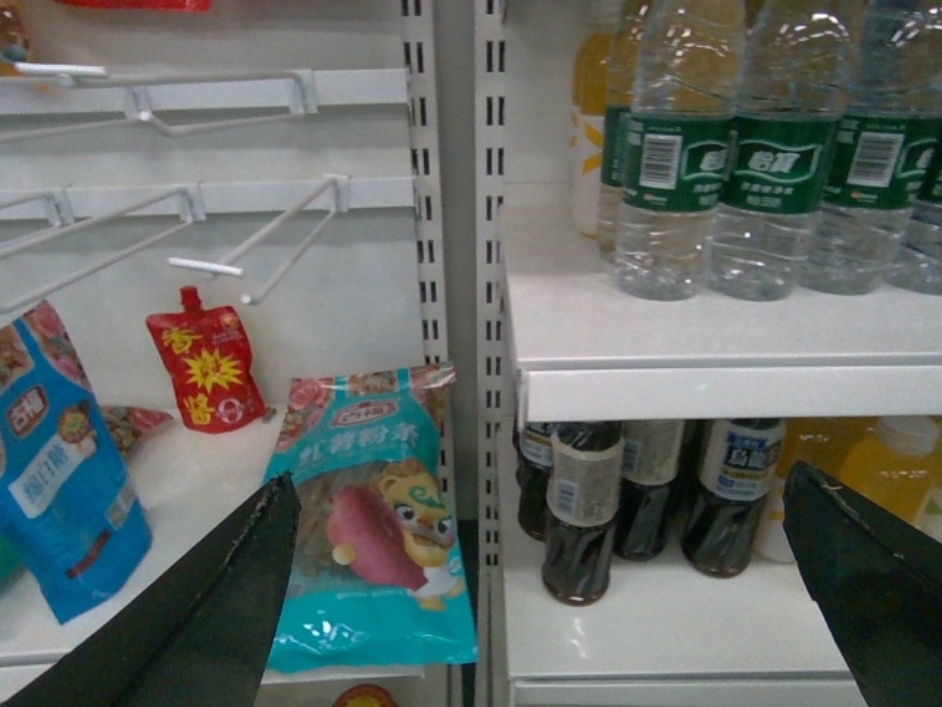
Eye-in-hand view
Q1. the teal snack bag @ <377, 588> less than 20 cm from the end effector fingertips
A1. No

